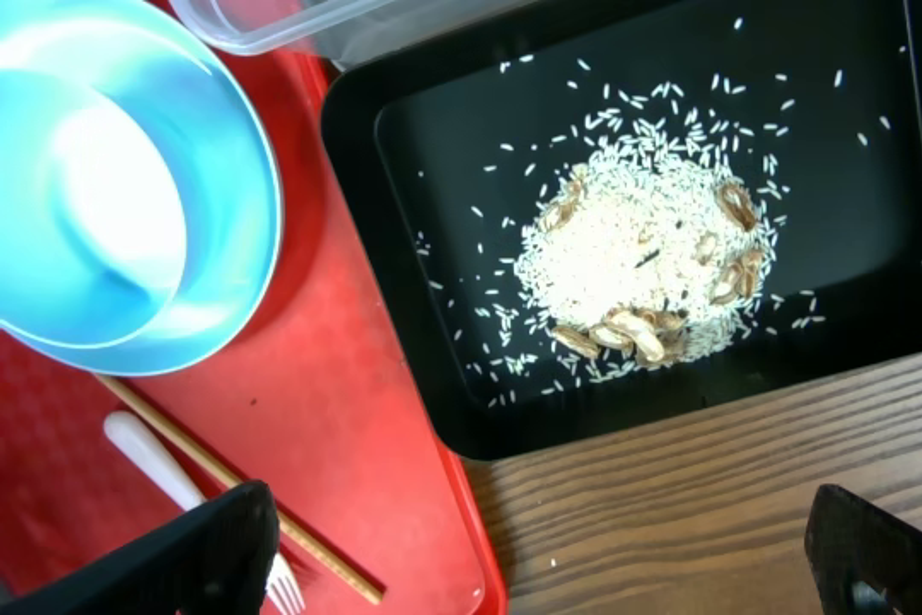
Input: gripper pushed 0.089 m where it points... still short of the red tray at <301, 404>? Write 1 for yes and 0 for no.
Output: 1
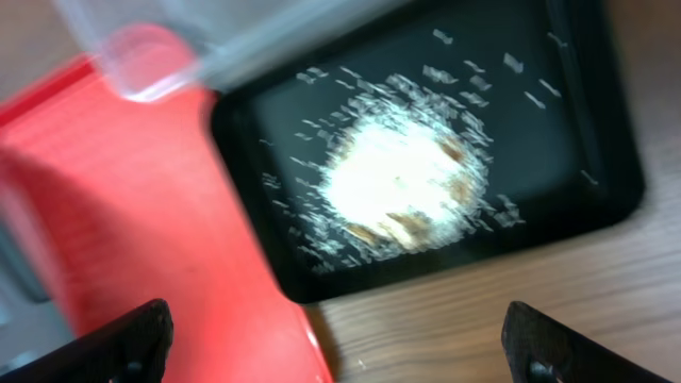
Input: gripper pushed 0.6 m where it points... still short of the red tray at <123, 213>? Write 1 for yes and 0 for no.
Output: 0
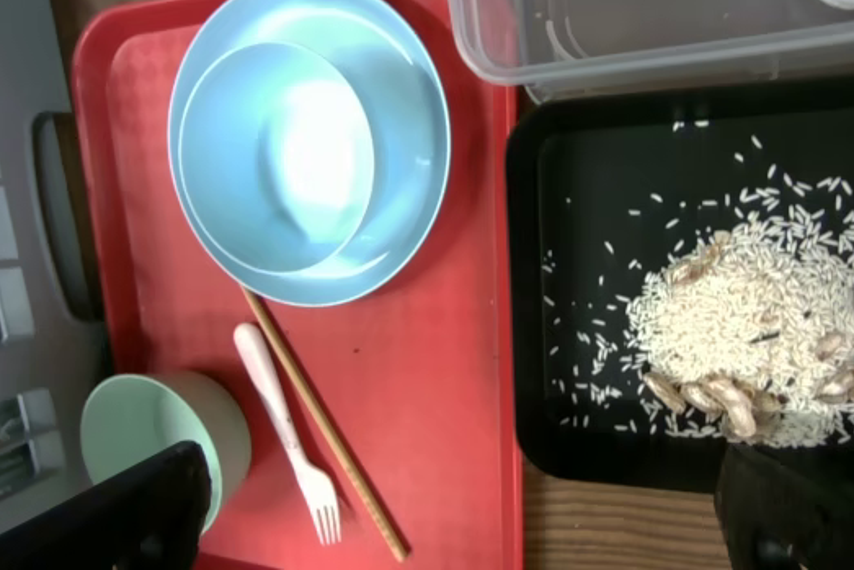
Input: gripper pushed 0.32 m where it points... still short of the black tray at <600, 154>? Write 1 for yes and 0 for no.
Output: 0
